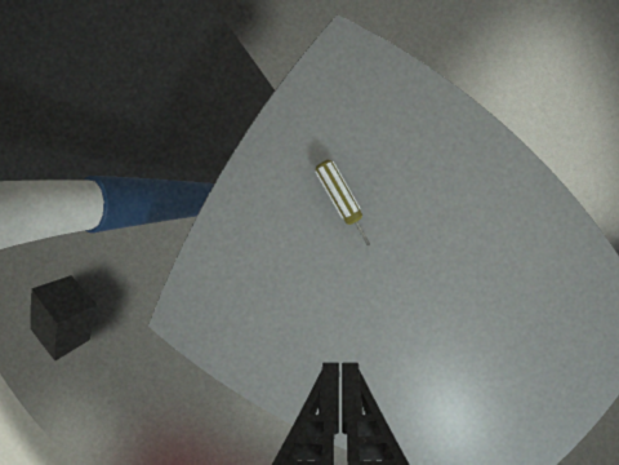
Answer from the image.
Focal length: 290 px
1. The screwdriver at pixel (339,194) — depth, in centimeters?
about 31.0 cm
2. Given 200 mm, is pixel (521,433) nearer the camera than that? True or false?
false
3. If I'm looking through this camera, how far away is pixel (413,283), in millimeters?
about 333 mm
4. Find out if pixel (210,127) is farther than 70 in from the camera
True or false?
false
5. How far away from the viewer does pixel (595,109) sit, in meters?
about 0.922 m
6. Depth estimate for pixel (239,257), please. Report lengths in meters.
about 0.358 m
